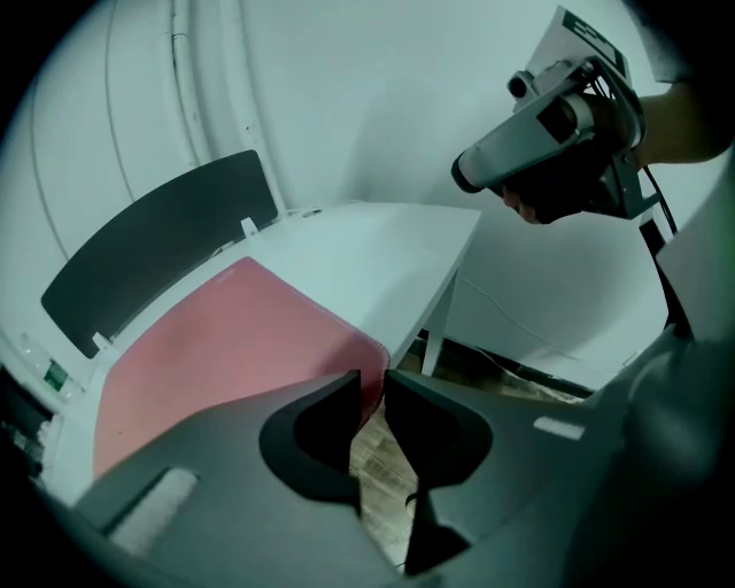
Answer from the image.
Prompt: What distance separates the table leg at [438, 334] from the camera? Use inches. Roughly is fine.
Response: 22

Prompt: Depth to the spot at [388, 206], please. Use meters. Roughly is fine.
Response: 0.45

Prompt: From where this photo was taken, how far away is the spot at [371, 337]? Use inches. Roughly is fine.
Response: 6

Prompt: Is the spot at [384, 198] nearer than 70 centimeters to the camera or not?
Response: yep

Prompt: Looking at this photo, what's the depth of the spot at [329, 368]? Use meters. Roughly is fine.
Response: 0.13

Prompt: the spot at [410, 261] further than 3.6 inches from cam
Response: yep

